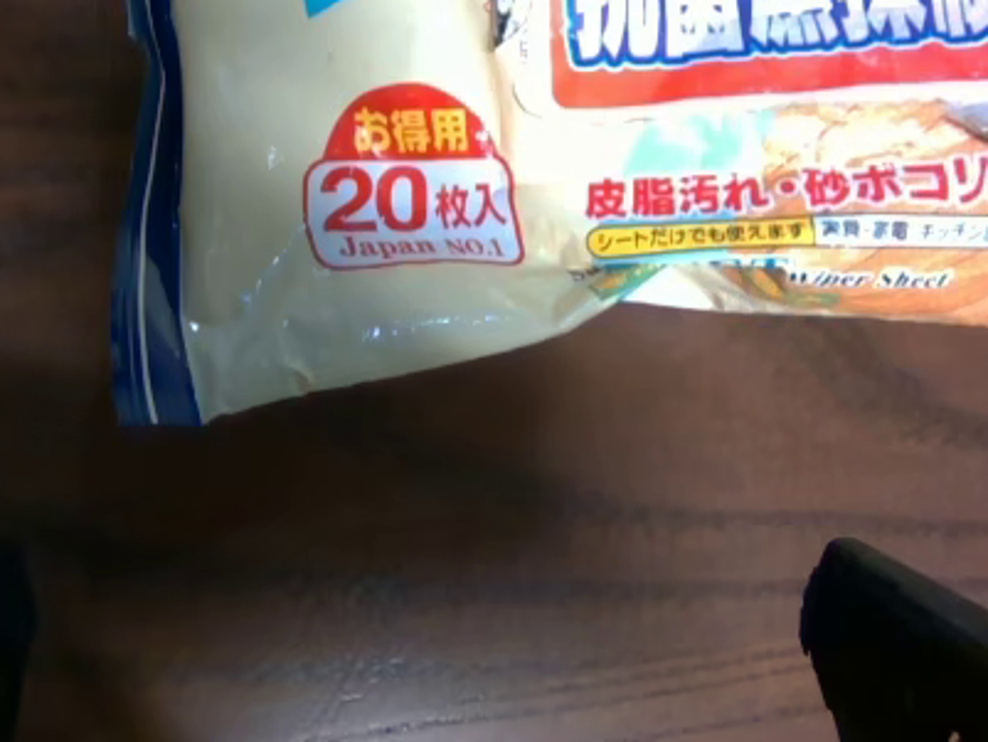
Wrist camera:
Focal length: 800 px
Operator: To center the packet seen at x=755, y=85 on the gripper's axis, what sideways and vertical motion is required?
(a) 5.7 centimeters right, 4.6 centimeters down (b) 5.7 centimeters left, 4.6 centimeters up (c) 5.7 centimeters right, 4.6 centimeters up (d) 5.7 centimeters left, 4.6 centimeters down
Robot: (c) 5.7 centimeters right, 4.6 centimeters up
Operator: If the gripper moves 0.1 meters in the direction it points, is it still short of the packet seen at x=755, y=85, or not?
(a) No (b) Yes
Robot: (a) No
